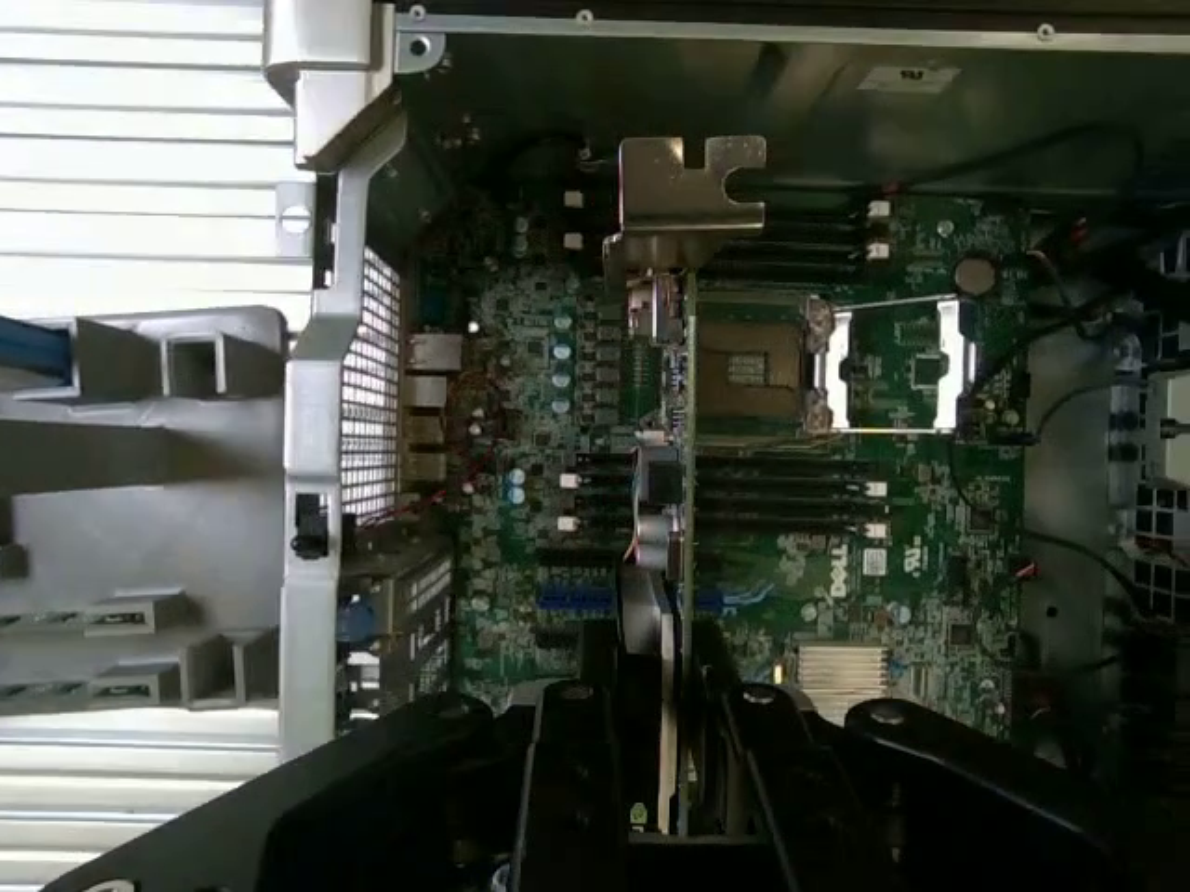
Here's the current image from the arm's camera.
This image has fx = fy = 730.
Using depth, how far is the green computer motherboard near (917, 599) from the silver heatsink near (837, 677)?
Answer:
5.6 cm
